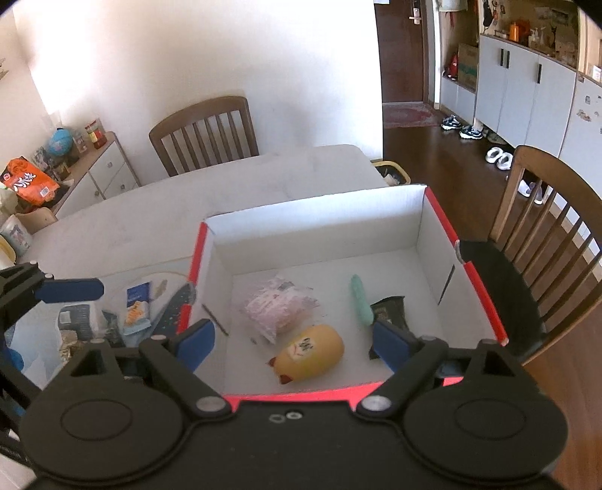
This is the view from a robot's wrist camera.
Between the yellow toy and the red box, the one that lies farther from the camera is the yellow toy.
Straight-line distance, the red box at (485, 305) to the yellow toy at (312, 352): seven inches.
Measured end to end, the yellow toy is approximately three inches.
